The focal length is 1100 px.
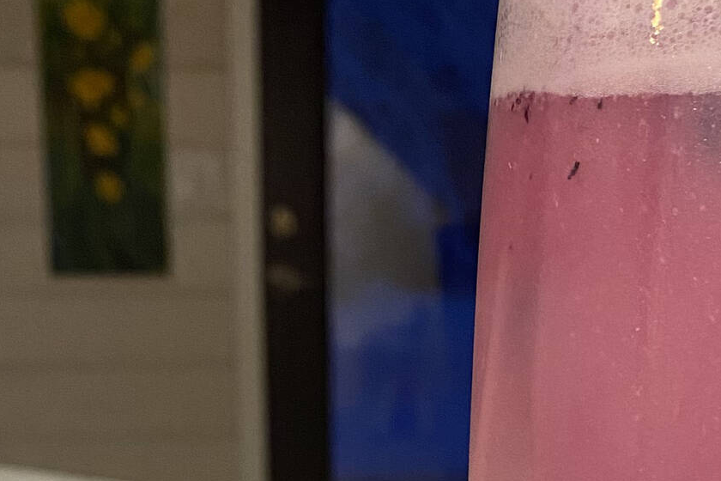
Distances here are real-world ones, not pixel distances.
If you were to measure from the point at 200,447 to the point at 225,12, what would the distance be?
118 centimetres

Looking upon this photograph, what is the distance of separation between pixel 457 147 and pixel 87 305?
1153 mm

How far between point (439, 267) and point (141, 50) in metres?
1.05

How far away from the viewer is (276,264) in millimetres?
3038

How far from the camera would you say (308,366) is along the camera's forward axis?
3063 millimetres

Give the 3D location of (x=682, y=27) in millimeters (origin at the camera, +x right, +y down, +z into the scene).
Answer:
(61, -40, 212)

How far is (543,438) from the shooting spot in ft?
0.77

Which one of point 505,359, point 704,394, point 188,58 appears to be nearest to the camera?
point 704,394

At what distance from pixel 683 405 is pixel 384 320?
9.94 feet

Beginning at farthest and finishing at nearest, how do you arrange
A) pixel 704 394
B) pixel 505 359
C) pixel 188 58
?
pixel 188 58 > pixel 505 359 > pixel 704 394

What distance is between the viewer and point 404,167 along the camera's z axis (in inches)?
125

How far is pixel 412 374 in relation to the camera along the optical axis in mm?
3290

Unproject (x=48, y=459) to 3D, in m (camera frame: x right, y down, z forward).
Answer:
(-0.86, 0.61, 3.01)

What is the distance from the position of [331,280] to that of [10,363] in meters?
0.90

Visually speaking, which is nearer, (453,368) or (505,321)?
(505,321)

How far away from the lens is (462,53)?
3.21 metres

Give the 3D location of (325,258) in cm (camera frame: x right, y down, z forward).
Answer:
(-10, 5, 306)

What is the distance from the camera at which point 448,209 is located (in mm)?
3267

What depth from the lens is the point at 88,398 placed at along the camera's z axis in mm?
2988

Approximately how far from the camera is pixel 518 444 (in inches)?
9.7

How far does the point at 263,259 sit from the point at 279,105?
0.42m

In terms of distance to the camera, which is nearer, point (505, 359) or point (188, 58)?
point (505, 359)

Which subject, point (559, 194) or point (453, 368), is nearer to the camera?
point (559, 194)
